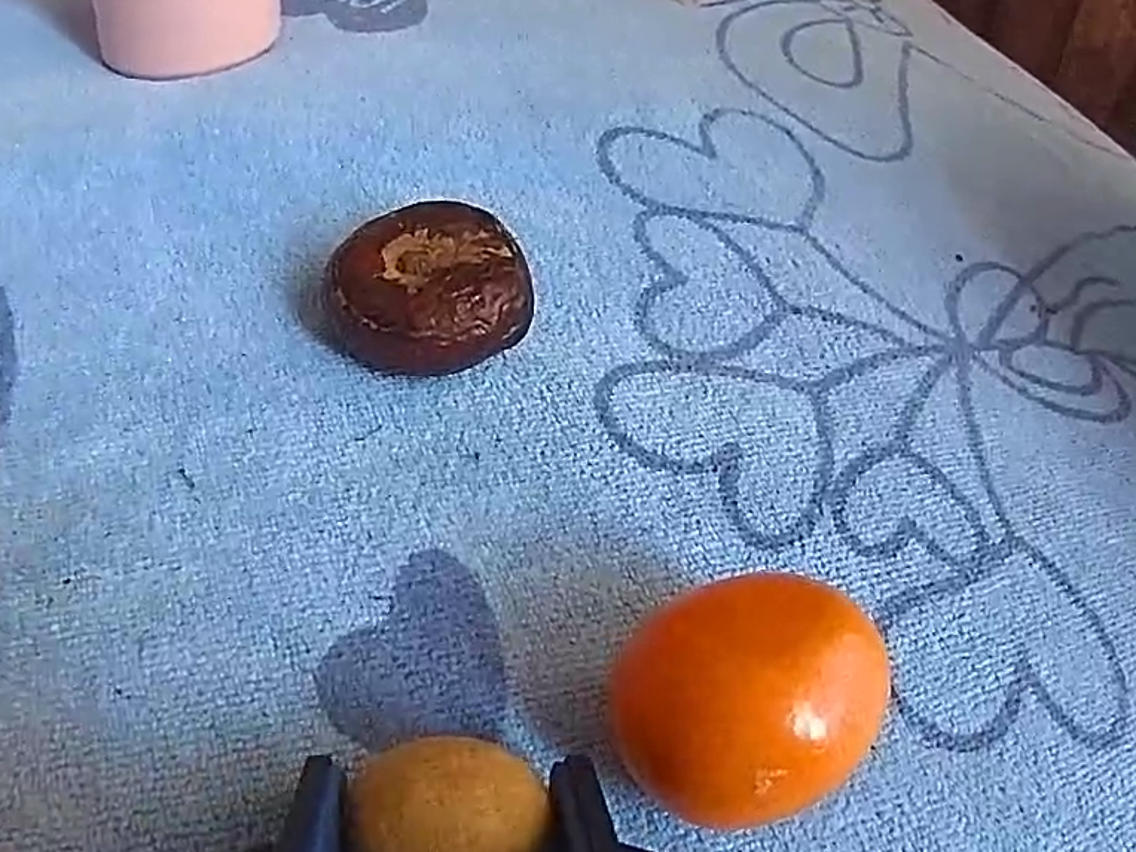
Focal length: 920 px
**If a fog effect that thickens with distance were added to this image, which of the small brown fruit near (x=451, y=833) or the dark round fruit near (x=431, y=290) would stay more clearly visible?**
the small brown fruit

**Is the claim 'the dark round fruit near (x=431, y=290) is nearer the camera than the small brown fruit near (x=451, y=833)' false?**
yes

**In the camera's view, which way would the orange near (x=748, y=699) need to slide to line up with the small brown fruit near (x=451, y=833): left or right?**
left

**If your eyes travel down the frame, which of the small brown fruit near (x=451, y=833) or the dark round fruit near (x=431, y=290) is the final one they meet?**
the small brown fruit

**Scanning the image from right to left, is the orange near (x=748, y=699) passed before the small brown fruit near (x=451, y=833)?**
yes

